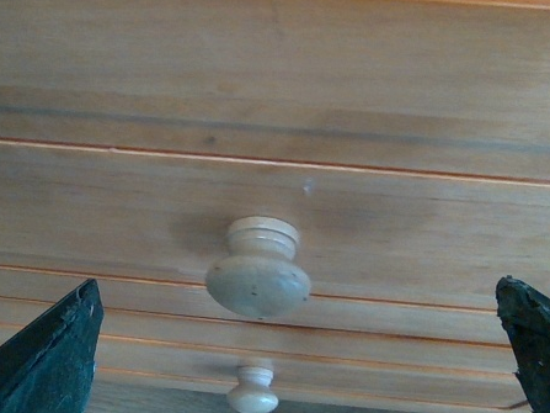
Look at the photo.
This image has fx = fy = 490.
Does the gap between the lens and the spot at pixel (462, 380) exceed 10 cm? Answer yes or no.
yes
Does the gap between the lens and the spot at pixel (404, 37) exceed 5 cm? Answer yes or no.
yes
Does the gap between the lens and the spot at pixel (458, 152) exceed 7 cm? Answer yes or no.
yes
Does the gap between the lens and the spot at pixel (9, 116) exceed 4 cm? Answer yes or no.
yes
